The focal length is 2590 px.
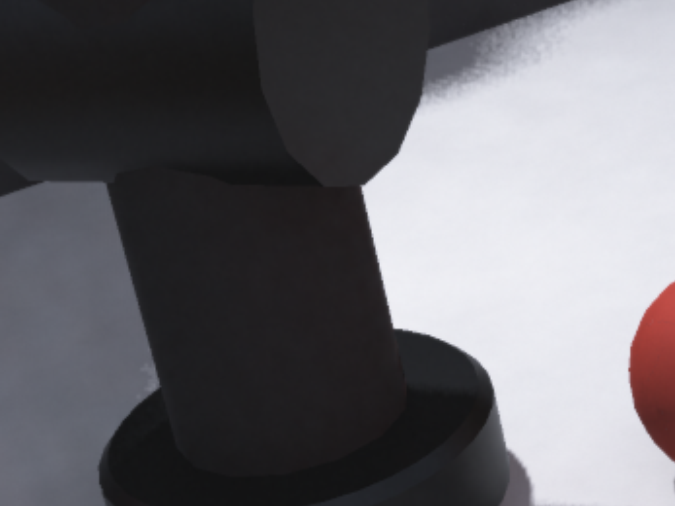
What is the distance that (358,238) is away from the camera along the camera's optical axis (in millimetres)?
766

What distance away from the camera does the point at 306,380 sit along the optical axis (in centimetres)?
76.1

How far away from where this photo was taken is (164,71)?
2.311 ft

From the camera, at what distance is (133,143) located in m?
0.726

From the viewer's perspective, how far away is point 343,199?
757 mm

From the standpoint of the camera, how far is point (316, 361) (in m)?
0.759

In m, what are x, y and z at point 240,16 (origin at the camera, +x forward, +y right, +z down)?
(0.687, -0.026, -0.063)

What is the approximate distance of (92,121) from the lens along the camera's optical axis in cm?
72.7

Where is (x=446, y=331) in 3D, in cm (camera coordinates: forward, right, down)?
(91.6, 3.8, 2.8)

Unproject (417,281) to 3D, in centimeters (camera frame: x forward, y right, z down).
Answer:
(96.0, 2.9, 1.0)

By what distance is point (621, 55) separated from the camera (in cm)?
112.8

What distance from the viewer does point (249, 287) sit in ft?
2.450
